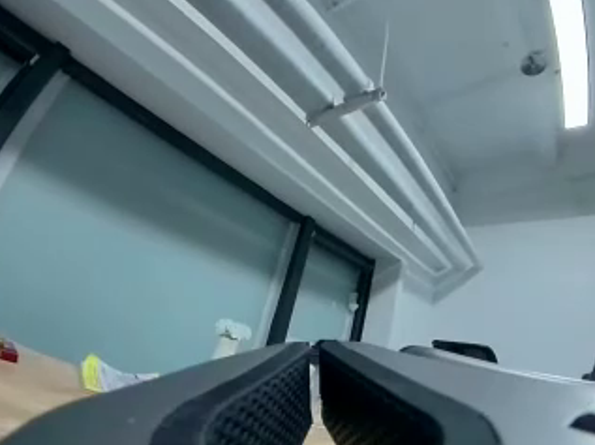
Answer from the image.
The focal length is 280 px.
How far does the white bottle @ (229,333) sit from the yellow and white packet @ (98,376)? Around 41.3 centimeters
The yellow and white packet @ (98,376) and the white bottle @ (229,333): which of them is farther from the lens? The white bottle
